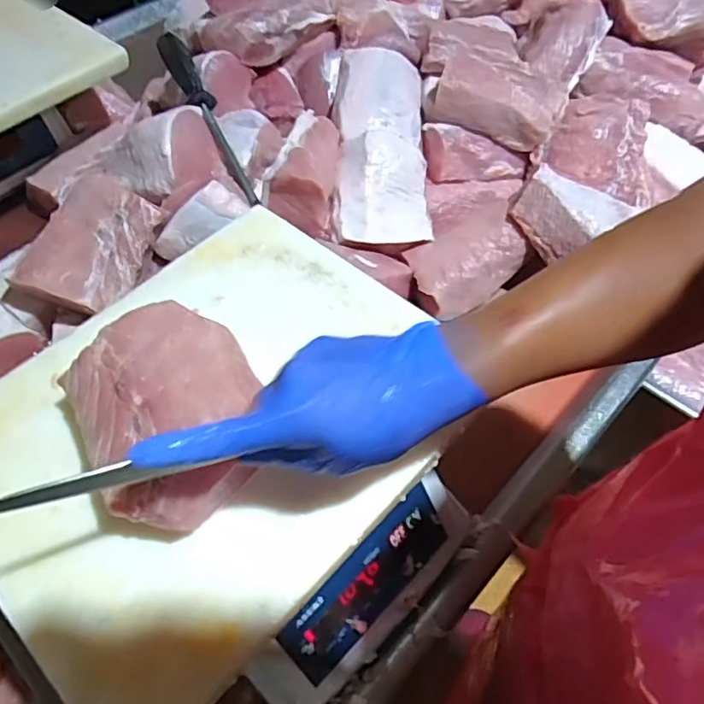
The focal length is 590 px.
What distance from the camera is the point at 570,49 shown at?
830 mm

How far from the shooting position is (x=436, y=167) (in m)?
0.782

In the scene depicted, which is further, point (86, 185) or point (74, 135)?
point (74, 135)

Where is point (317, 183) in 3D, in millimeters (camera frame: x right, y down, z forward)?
(-40, -193, 674)

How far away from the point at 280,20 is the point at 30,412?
614mm

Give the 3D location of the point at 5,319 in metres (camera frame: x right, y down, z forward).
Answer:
(-0.402, -0.037, 0.684)

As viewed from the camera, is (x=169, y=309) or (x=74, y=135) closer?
(x=169, y=309)

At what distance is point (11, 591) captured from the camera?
38.5cm

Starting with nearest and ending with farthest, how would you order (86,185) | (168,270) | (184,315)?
(184,315) → (168,270) → (86,185)

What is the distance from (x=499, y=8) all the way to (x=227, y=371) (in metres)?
0.821

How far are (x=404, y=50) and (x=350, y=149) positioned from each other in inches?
8.73

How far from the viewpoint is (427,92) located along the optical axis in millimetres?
842

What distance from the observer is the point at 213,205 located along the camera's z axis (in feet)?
2.207

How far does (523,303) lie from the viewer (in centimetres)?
35.1

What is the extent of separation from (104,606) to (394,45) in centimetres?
77.9

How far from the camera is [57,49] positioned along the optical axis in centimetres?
76.2

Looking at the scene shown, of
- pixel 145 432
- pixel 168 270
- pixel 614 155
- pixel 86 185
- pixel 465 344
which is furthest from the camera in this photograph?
pixel 614 155

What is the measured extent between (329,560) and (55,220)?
511mm

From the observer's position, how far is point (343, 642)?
0.478 metres

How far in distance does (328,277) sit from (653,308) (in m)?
0.279

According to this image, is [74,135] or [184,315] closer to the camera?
[184,315]

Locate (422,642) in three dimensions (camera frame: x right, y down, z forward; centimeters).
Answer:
(6.0, 24.8, 50.4)

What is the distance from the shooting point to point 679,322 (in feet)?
1.202
